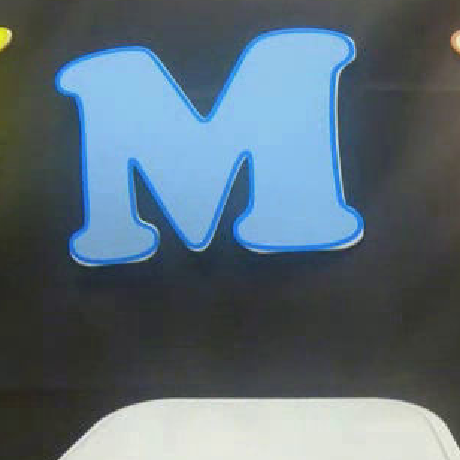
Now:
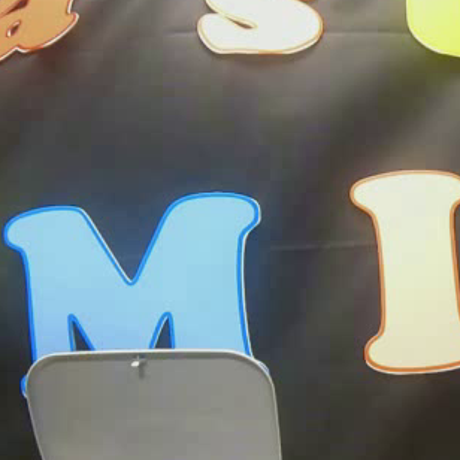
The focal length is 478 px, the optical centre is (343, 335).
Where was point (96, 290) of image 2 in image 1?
[162, 129]
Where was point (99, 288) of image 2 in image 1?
[166, 128]
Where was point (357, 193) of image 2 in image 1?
[458, 40]
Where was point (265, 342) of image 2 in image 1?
[357, 189]
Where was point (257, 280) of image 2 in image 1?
[350, 119]
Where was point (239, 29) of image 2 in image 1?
out of view
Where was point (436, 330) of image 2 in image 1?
out of view
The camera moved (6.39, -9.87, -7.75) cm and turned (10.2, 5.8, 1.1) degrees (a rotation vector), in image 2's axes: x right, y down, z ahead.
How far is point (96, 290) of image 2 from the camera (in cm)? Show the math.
In image 1: (162, 129)
Lens distortion: too large to triangulate
Estimated depth ≈ 55.3 cm
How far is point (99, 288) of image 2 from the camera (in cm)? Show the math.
In image 1: (166, 128)
Lens distortion: too large to triangulate
Estimated depth ≈ 55.3 cm
